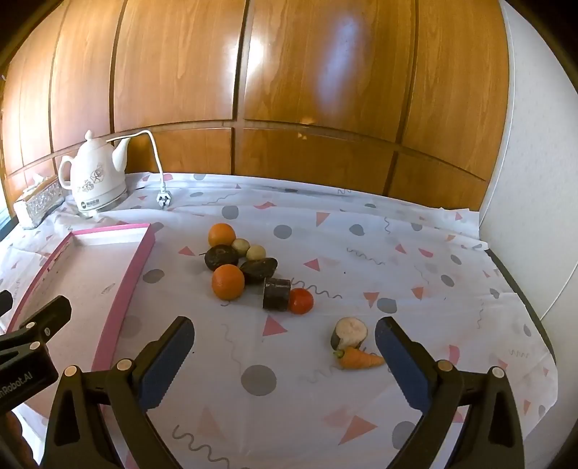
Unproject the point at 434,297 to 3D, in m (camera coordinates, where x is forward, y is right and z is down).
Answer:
(0.273, 0.225, 0.070)

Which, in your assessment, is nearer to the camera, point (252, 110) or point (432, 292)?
point (432, 292)

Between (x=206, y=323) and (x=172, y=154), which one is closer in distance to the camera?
(x=206, y=323)

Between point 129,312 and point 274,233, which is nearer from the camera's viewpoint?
point 129,312

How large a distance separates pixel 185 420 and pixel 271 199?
40.3 cm

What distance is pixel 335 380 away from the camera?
0.175m

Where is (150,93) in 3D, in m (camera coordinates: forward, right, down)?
(0.368, -0.327, -0.386)

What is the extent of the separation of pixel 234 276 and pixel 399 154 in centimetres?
47.9

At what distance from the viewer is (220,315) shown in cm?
22.2

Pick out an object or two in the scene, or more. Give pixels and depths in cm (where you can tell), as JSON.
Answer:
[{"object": "white wall", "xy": [524, 180]}, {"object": "small red tomato", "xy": [301, 301], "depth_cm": 23.1}, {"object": "small carrot", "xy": [359, 360], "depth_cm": 17.9}]

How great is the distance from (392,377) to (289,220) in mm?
290

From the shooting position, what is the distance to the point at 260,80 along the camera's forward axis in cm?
37.3

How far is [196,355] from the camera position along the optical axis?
6.99 inches

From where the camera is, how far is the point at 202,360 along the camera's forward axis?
175 millimetres

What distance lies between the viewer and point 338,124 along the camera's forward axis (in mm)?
427

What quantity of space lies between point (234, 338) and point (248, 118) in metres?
0.444

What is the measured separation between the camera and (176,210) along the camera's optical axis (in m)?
0.367

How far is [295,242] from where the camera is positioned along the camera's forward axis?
1.146 feet
